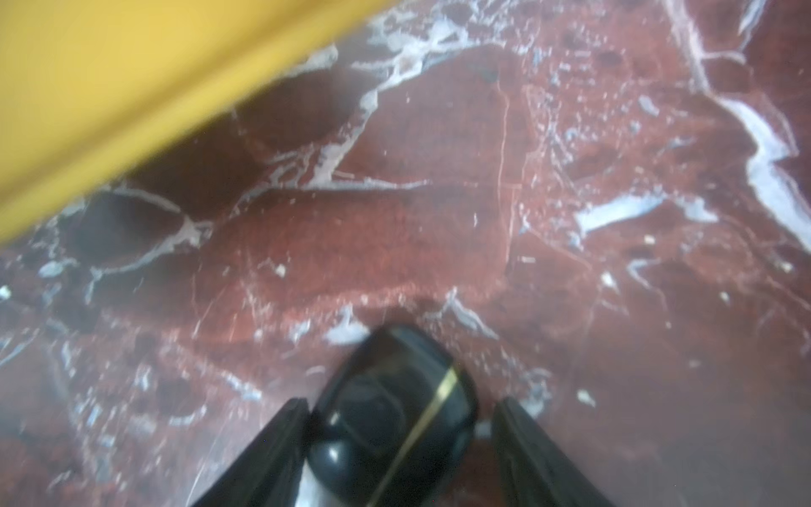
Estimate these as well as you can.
Determine how far the end effector tips are from the black case at pixel [386, 421]. Answer: Close to 0.4 inches.
